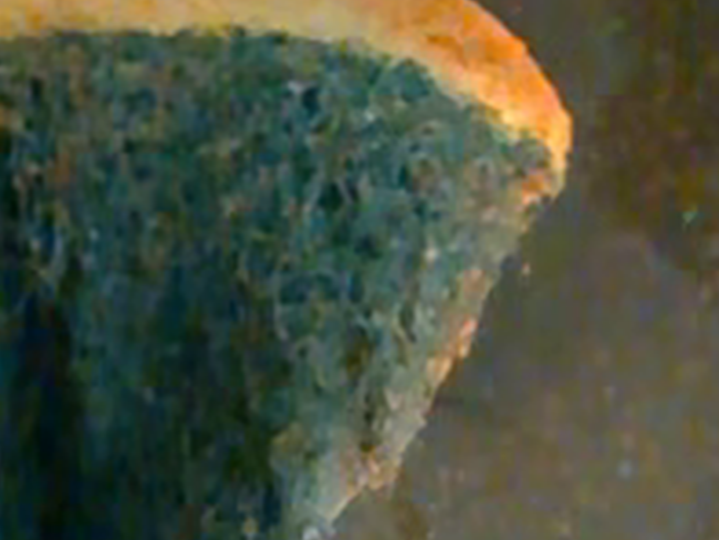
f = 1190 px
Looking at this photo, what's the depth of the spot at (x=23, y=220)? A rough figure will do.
Roughly 7 centimeters from the viewpoint.
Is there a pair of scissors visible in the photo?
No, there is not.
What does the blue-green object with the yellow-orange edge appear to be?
It appears to be a sponge-like item with a rough, porous texture.
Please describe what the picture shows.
The picture shows a blurry close-up of a rough, porous blue-green object with a yellow-orange edge, set against a mottled grey-brown background.
